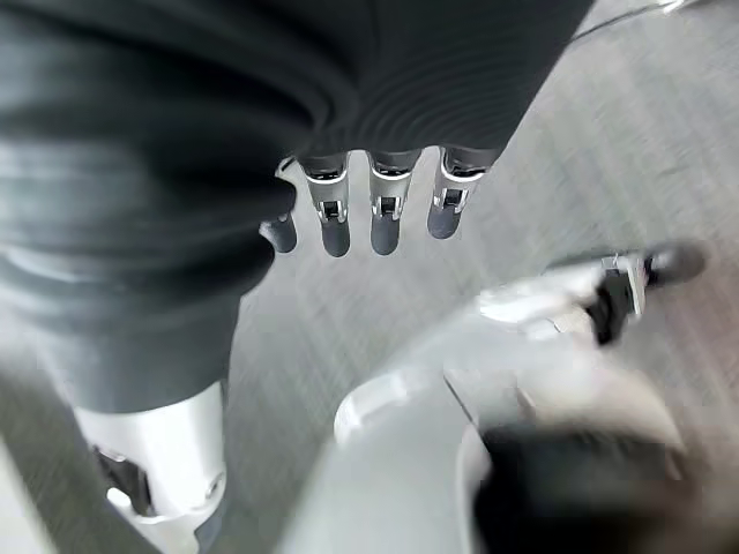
Tell me which of pixel (500, 210) and pixel (498, 135) sits nearer to the lens.
pixel (498, 135)

Tell me which of pixel (382, 264) and pixel (628, 516) sits nearer to the lens.
pixel (628, 516)

Tell me which of pixel (318, 133) and pixel (612, 39) sits nearer to the lens.
pixel (318, 133)

